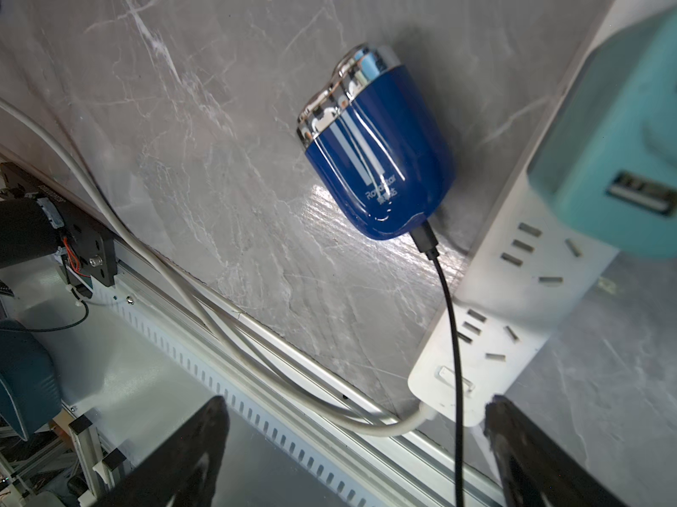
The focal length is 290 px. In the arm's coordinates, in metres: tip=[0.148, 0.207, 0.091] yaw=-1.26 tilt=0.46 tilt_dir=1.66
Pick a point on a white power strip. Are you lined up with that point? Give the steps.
White power strip: pixel (502, 308)
Spot straight below the gripper: (421, 295)
Error right in the picture ≈ 0.040 m
Error up in the picture ≈ 0.017 m, after correcting for the viewing angle (in raw pixels, the point is below the landing spot)
Picture right, in the arm's axes = (cos(yaw), sin(yaw)) = (cos(-1.26), sin(-1.26)) = (0.306, -0.952)
Picture up, in the arm's axes = (-sin(yaw), cos(yaw)) = (0.952, 0.306)
Move = error right × picture right + error up × picture up = 0.040 × (0.306, -0.952) + 0.017 × (0.952, 0.306) = (0.028, -0.033) m
Target = tip + move = (0.148, 0.207) + (0.028, -0.033) = (0.176, 0.174) m
Distance to move = √(0.028² + (-0.033)²) = 0.043 m
Lined up (within 0.02 m)? 0.043 ≥ 0.02, so no
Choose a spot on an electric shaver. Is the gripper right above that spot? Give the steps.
Electric shaver: pixel (378, 154)
Spot straight below the gripper: (421, 295)
Error right in the picture ≈ -0.014 m
Error up in the picture ≈ 0.073 m
Picture right, in the arm's axes = (cos(yaw), sin(yaw)) = (cos(-1.26), sin(-1.26)) = (0.306, -0.952)
Picture up, in the arm's axes = (-sin(yaw), cos(yaw)) = (0.952, 0.306)
Move = error right × picture right + error up × picture up = -0.014 × (0.306, -0.952) + 0.073 × (0.952, 0.306) = (0.065, 0.036) m
Target = tip + move = (0.148, 0.207) + (0.065, 0.036) = (0.213, 0.243) m
Distance to move = √(0.065² + 0.036²) = 0.074 m
Lined up (within 0.02 m)? 0.074 ≥ 0.02, so no
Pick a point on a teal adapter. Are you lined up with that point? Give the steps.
Teal adapter: pixel (621, 132)
Spot straight below the gripper: (421, 295)
Error right in the picture ≈ 0.049 m
Error up in the picture ≈ 0.082 m
Picture right, in the arm's axes = (cos(yaw), sin(yaw)) = (cos(-1.26), sin(-1.26)) = (0.306, -0.952)
Picture up, in the arm's axes = (-sin(yaw), cos(yaw)) = (0.952, 0.306)
Move = error right × picture right + error up × picture up = 0.049 × (0.306, -0.952) + 0.082 × (0.952, 0.306) = (0.093, -0.022) m
Target = tip + move = (0.148, 0.207) + (0.093, -0.022) = (0.241, 0.185) m
Distance to move = √(0.093² + (-0.022)²) = 0.096 m
Lined up (within 0.02 m)? 0.096 ≥ 0.02, so no
